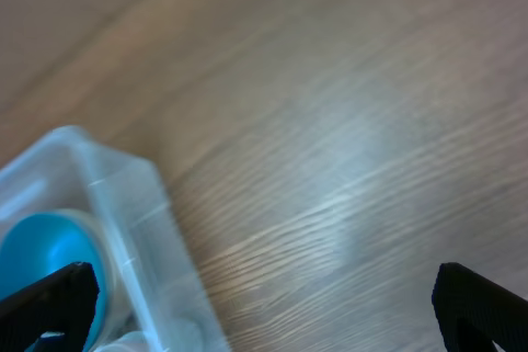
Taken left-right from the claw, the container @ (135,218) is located 0.163 meters left.
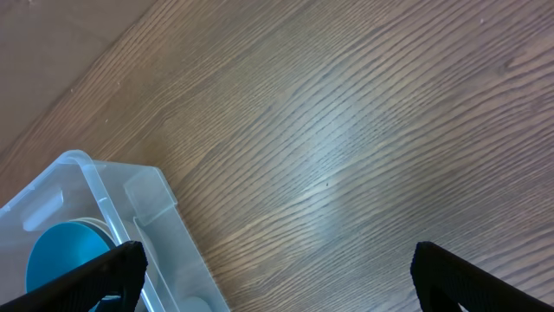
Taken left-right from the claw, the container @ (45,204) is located 0.305 meters left.
